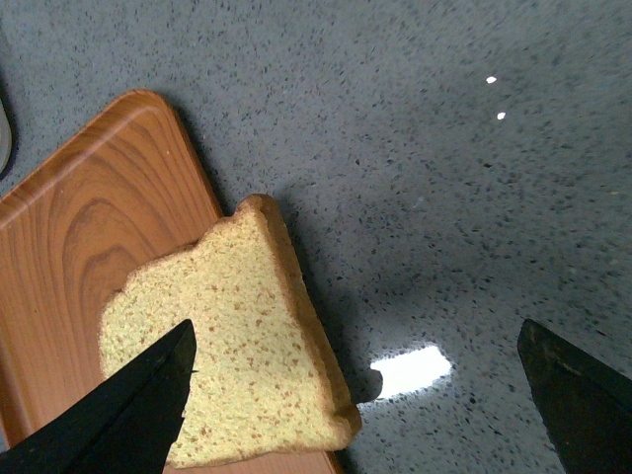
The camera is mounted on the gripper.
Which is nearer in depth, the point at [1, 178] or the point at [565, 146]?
That would be the point at [565, 146].
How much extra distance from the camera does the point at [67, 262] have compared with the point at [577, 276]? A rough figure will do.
I'd say 10 cm.
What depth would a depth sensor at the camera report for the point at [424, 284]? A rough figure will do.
It's roughly 19 cm from the lens.
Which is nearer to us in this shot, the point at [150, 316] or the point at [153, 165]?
The nearer one is the point at [150, 316].
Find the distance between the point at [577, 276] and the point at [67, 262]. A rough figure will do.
It comes to 30 cm.
